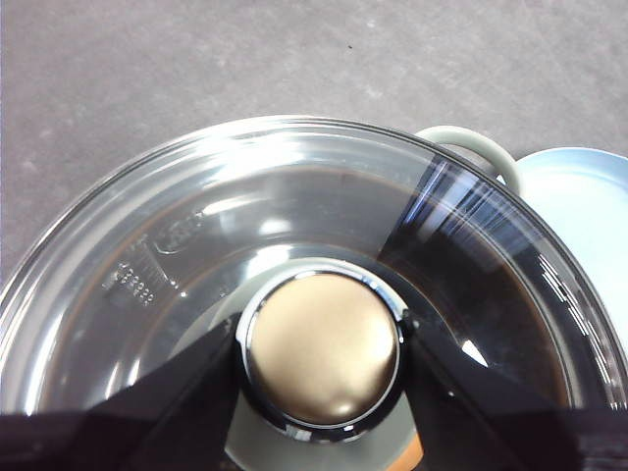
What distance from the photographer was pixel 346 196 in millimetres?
198

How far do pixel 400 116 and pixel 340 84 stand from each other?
0.07m

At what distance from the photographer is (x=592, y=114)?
0.42 m

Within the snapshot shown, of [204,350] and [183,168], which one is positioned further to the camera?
[183,168]

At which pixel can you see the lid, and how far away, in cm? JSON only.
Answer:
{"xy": [295, 295], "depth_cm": 10.9}

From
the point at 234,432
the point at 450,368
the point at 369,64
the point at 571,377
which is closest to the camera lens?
the point at 450,368

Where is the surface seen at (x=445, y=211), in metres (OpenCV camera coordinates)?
(0.054, -0.011, 0.193)

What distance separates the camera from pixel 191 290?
198 mm

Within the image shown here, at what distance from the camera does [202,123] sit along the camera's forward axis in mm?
385

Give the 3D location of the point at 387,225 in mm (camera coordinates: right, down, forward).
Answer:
(30, -5, 201)

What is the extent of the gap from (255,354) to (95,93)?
372 mm

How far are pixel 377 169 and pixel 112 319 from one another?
12.8cm

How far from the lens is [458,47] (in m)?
0.45

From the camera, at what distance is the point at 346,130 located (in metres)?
0.19

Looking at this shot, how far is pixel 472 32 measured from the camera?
1.511 feet

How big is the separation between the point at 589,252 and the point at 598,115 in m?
0.15

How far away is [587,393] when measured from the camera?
0.584 feet

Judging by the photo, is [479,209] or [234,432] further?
[479,209]
